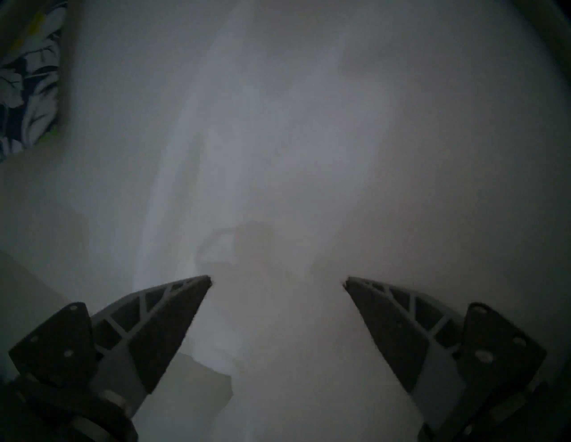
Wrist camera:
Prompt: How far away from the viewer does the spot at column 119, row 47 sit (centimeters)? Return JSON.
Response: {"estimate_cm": 25.5}

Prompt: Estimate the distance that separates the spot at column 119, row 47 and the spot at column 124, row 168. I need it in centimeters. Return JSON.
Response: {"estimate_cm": 19.0}

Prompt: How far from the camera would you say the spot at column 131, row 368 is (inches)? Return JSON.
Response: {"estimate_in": 2.2}

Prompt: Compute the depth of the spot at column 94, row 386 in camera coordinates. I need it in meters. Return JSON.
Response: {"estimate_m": 0.041}

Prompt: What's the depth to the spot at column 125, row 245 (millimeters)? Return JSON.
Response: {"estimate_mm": 371}

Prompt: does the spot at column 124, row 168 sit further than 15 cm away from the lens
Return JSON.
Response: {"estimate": true}

